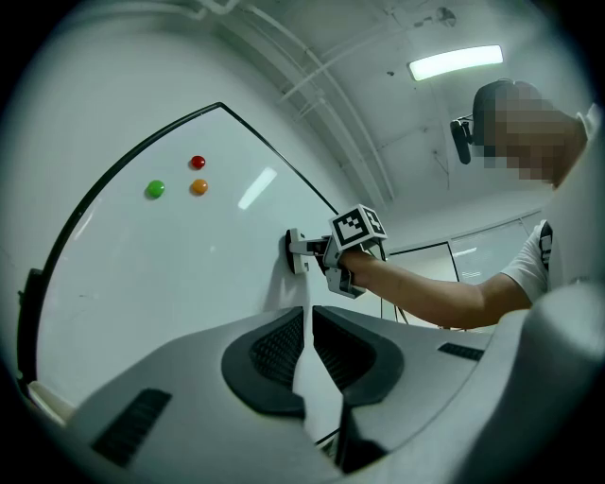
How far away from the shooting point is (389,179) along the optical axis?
2241 millimetres

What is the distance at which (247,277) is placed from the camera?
265 millimetres

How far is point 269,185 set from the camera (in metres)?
0.37

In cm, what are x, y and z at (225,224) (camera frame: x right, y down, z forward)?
(-15.4, -3.1, 25.9)

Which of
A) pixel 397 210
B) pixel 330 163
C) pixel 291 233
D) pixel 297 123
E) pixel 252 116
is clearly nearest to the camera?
pixel 291 233

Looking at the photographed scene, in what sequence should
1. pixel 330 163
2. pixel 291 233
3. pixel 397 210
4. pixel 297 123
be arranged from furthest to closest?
pixel 397 210 → pixel 330 163 → pixel 297 123 → pixel 291 233

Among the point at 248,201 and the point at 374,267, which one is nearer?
the point at 374,267

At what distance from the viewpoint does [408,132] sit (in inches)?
59.30

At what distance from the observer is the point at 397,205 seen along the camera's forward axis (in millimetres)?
2378

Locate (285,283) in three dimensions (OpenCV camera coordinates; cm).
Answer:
(-4.3, 10.2, 33.0)

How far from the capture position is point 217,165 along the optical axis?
26.9cm

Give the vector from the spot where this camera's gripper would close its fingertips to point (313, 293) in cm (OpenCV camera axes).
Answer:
(1.9, 9.8, 27.9)

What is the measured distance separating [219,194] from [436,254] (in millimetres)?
2582

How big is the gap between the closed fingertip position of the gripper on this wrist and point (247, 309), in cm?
19.4

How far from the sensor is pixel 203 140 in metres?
0.25

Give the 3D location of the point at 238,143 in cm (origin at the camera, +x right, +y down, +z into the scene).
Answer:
(-17.6, -26.2, 32.2)

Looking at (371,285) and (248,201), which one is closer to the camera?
(371,285)

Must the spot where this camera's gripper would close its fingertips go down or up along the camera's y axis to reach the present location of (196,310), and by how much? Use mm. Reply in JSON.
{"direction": "down", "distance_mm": 59}

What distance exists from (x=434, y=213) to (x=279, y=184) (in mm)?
2710

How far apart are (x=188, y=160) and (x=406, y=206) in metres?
2.97

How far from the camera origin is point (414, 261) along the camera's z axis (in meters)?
1.88

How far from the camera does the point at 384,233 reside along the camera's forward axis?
0.24 metres

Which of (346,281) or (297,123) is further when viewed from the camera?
(297,123)

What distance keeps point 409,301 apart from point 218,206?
1.296 ft

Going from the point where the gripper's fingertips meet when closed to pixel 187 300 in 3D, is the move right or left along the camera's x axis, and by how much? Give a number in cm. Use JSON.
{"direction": "left", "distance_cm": 19.0}

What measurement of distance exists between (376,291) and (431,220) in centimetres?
259.9

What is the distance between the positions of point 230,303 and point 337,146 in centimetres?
239.3
